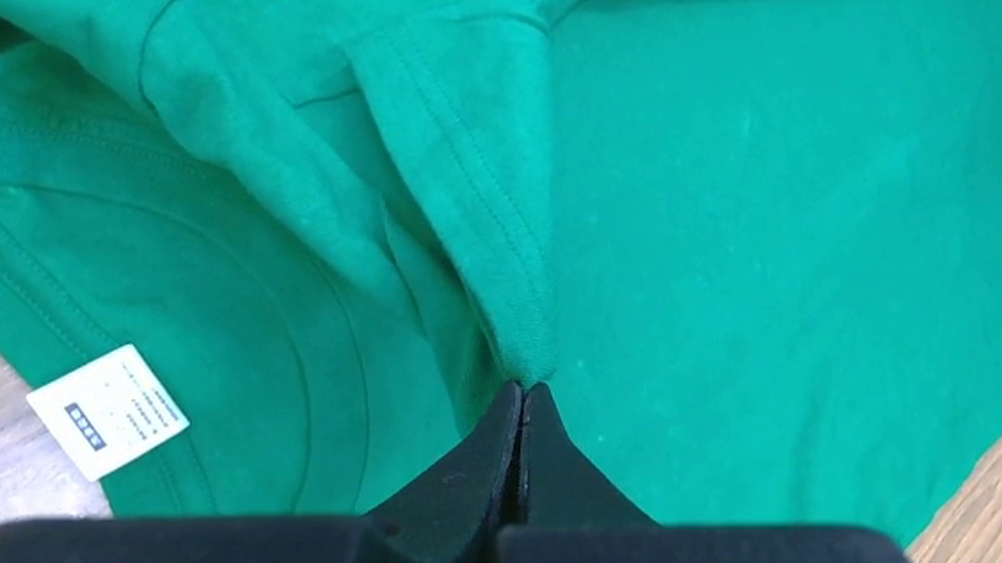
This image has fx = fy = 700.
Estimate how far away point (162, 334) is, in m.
0.217
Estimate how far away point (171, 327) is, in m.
0.219
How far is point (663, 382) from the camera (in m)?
0.290
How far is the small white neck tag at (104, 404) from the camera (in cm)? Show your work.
Physical size ~ 3.0 cm
Edges: (82, 368), (135, 456)
Size in pixels = sqrt((135 - 82)**2 + (456 - 368)**2) = 103 px
Depth = focal length * physical size / size in pixels = 700 * 3.0 / 103 = 20.4 cm
